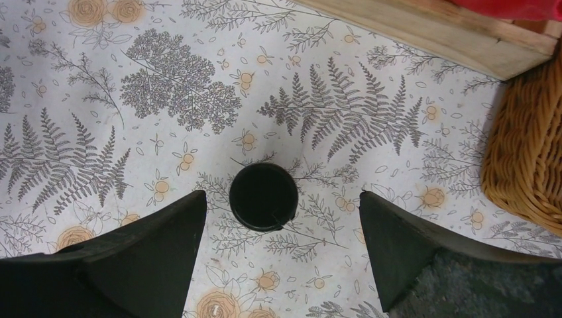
> How far from the camera would you say the wicker basket @ (521, 165) is, in centimetres? Use a full sentence.
The camera's distance to the wicker basket @ (521, 165) comes out to 21.0cm.
> left or right of the jaws: the wicker basket @ (521, 165)
Use a full sentence.
Compared with the jaws, the wicker basket @ (521, 165) is off to the right.
